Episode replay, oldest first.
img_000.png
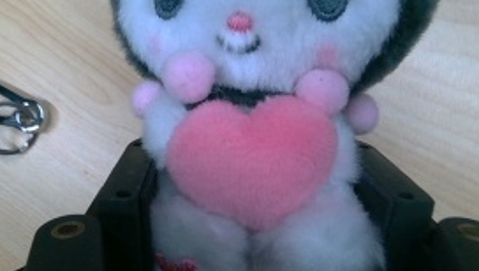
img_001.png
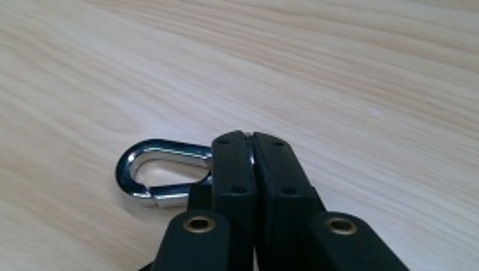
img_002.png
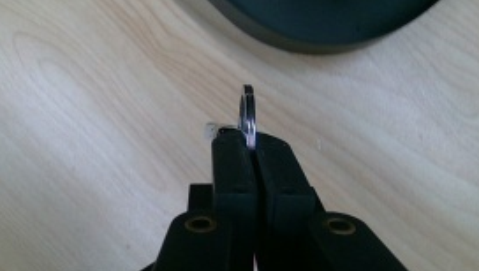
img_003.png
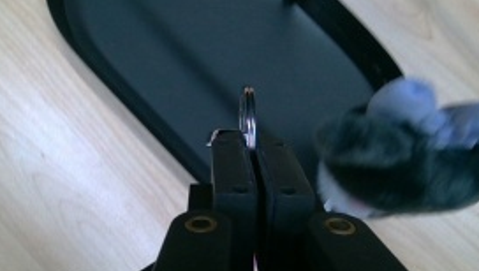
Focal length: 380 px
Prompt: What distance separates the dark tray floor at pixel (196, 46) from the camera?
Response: 28.8 cm or so.

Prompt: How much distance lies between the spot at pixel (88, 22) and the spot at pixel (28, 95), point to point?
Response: About 7.3 cm.

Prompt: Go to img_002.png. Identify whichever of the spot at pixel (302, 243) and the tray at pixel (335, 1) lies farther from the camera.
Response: The tray at pixel (335, 1), I'd say.

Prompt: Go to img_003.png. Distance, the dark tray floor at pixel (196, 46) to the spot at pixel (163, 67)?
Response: Roughly 3.0 cm in a straight line.

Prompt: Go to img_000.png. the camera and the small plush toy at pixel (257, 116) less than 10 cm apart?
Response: yes

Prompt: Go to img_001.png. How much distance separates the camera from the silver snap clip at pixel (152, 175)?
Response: I'd estimate 12.7 cm.

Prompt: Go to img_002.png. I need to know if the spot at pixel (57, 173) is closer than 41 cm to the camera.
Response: yes

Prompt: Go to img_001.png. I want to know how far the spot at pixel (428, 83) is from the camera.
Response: Roughly 15.0 cm from the viewpoint.

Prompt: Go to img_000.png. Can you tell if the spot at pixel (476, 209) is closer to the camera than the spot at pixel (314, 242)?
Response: no

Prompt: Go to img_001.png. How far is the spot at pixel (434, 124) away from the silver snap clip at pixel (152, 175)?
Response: About 10.1 cm apart.

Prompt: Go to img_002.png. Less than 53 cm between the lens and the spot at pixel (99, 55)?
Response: yes

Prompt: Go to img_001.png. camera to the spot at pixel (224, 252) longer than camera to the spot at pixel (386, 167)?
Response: no

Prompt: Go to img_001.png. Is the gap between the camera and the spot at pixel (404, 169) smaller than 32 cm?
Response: yes

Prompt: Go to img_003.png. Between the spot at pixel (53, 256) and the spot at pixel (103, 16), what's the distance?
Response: Roughly 18.7 cm.

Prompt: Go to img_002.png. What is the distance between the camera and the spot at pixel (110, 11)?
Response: Looks like 21.7 cm.

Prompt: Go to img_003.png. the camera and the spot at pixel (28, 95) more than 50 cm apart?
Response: no

